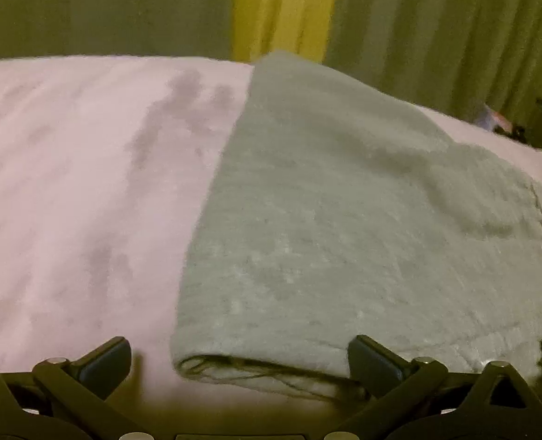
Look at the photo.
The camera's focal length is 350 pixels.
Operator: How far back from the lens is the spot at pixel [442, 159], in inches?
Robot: Estimated at 11.3 in.
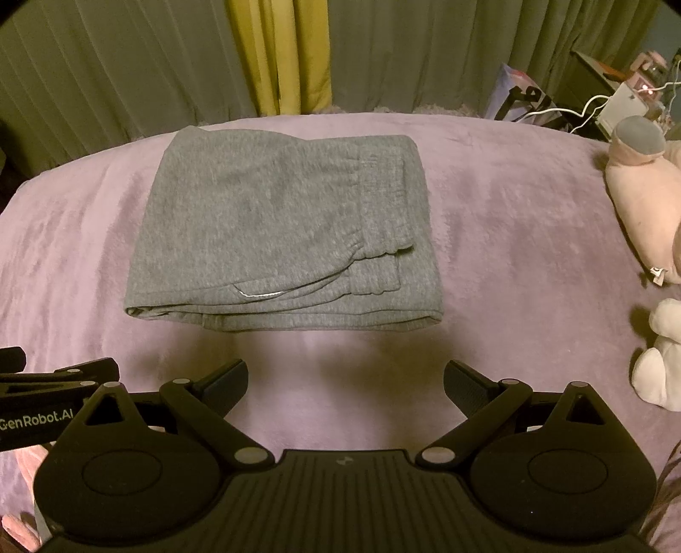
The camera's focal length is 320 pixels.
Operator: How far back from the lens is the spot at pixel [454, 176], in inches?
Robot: Estimated at 17.2 in.
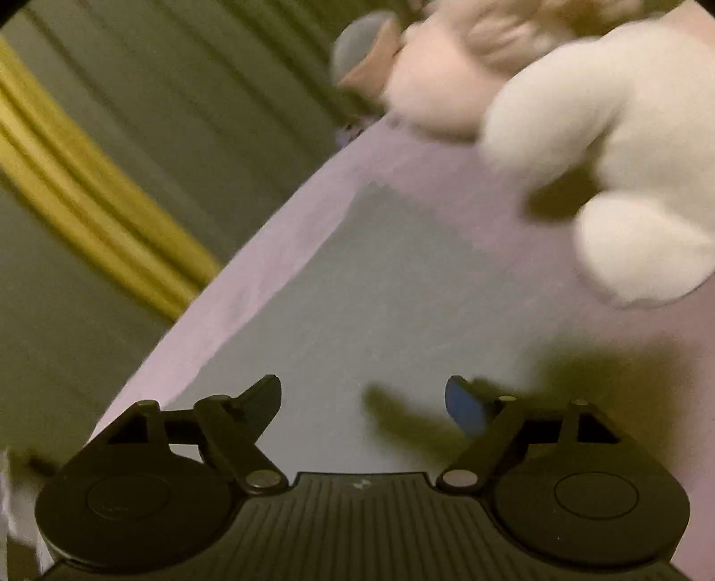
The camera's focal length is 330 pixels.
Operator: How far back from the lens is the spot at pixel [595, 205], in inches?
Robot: Estimated at 5.8 in.
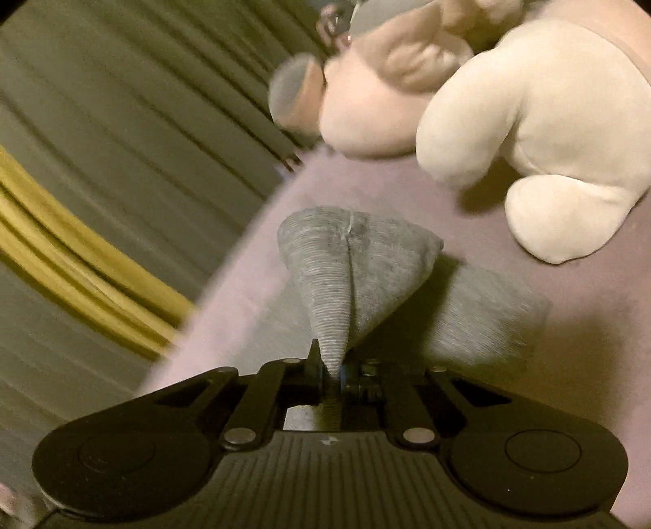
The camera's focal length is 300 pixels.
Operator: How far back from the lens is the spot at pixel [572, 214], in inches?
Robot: Estimated at 6.2 in.
